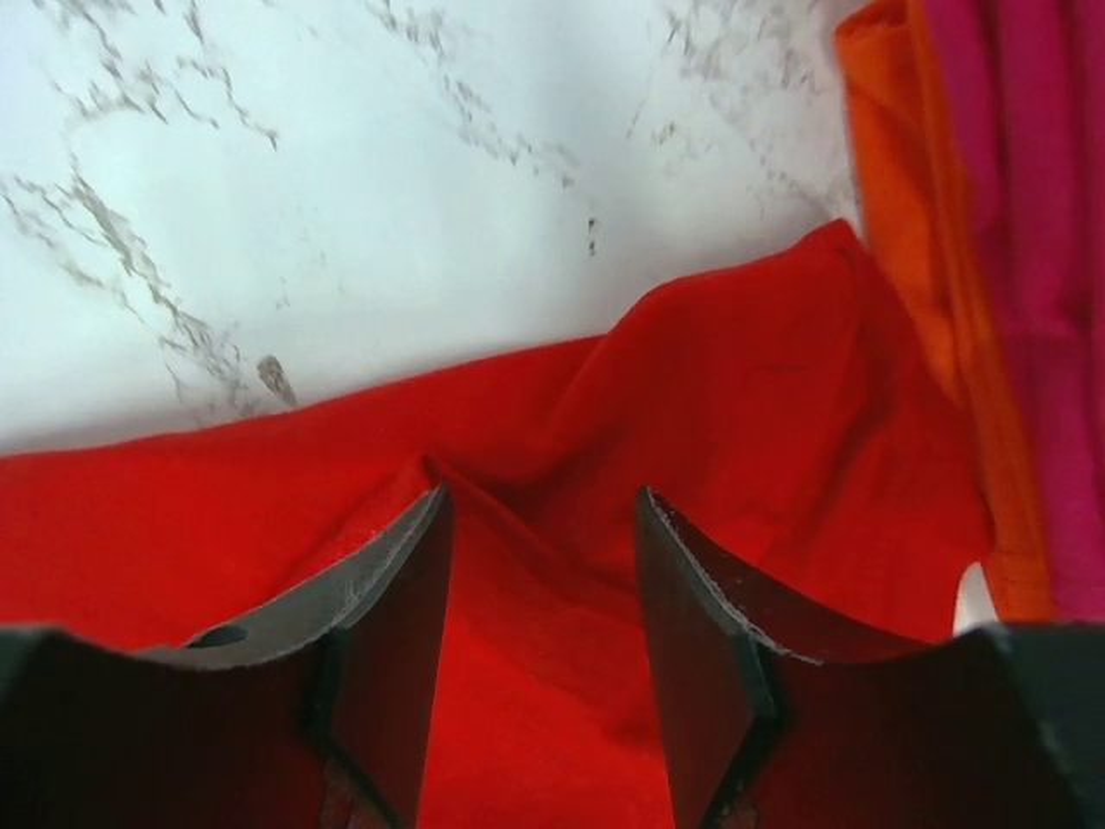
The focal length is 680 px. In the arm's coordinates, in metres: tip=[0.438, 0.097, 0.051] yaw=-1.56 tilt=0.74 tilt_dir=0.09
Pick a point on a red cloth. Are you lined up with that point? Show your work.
Red cloth: at (765, 392)
Where the gripper would land if lowered vertically: (547, 490)
Gap right in the image ≈ 0.052 m
Gap up in the image ≈ 0.024 m
Image right, in the arm's axes = (cos(yaw), sin(yaw)) = (cos(-1.56), sin(-1.56)) = (0.011, -1.000)
Image up, in the arm's axes = (-sin(yaw), cos(yaw)) = (1.000, 0.011)
Move = gap right × image right + gap up × image up = 0.052 × (0.011, -1.000) + 0.024 × (1.000, 0.011) = (0.025, -0.052) m
Target = tip + move = (0.438, 0.097) + (0.025, -0.052) = (0.463, 0.045) m
Distance to move = √(0.025² + (-0.052)²) = 0.058 m
Lined up (within 0.02 m)? 0.058 ≥ 0.02, so no
